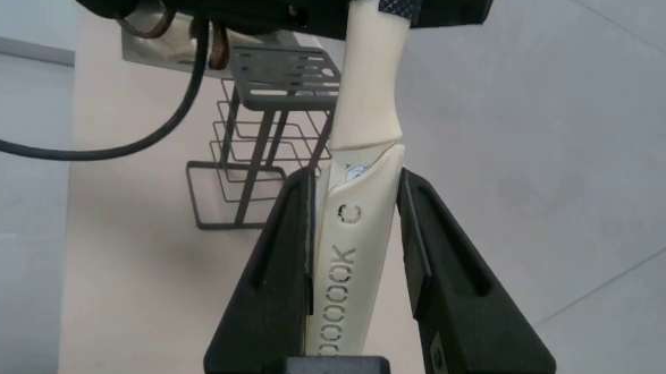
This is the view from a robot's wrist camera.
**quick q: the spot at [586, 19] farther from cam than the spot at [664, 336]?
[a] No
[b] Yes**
b

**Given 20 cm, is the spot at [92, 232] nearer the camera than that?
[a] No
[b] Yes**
a

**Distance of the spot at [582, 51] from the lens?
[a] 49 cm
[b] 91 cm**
a

